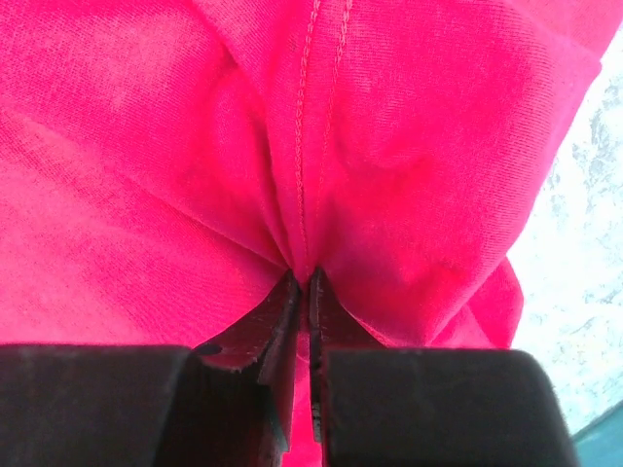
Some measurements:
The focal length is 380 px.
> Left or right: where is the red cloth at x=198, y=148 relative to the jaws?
Left, no doubt.
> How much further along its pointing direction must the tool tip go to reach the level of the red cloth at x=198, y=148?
Looks like 0.011 metres.
